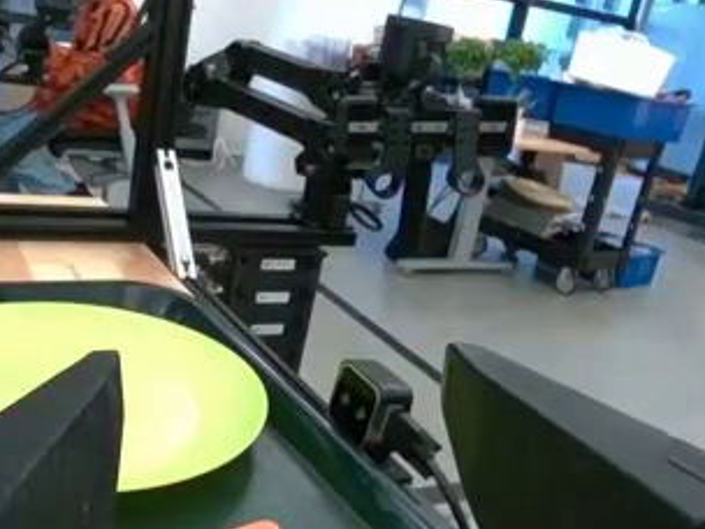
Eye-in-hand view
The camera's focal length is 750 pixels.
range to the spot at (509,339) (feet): 10.4
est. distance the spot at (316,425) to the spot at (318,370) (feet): 6.7
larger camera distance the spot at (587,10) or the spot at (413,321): spot at (587,10)
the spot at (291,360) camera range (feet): 3.3
